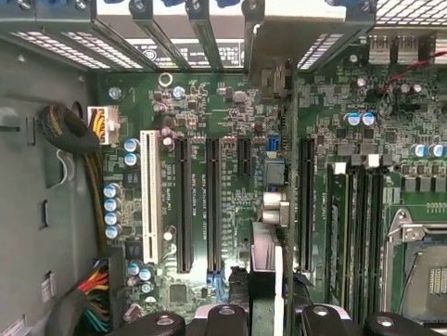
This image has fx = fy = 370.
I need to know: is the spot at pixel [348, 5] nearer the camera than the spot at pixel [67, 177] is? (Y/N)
Y
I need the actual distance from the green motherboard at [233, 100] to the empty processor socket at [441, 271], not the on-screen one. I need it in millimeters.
186
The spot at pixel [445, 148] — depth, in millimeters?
235
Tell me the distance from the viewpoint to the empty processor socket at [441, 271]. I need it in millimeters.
243
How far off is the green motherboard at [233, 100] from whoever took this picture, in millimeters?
242
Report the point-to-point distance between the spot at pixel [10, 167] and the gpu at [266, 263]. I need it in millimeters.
121
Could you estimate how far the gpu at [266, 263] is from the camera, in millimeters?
131
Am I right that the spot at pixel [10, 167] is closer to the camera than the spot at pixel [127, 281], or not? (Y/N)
Y
